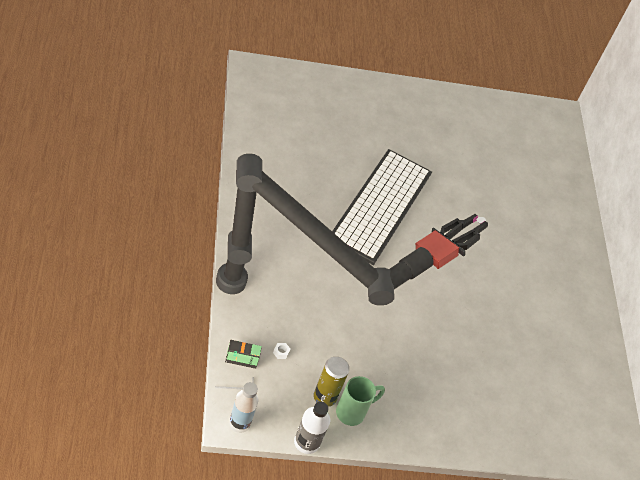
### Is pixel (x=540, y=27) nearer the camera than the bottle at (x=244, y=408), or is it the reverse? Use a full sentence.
Measured from the camera, the closer of pixel (x=540, y=27) and the bottle at (x=244, y=408) is the bottle at (x=244, y=408).

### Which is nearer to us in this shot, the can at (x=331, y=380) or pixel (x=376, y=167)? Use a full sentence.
Out of the can at (x=331, y=380) and pixel (x=376, y=167), closest to the camera is the can at (x=331, y=380).

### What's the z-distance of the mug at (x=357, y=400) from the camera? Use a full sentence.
In camera coordinates, the mug at (x=357, y=400) has a depth of 2.58 meters.

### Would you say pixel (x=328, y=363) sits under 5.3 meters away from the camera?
Yes.

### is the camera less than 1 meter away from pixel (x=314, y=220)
No.

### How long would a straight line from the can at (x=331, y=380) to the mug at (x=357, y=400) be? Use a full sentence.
The distance separating the can at (x=331, y=380) and the mug at (x=357, y=400) is roughly 0.13 meters.

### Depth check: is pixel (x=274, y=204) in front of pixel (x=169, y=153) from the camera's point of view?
Yes.

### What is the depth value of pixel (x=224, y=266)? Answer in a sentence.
The distance from the camera to pixel (x=224, y=266) comes out to 2.70 meters.

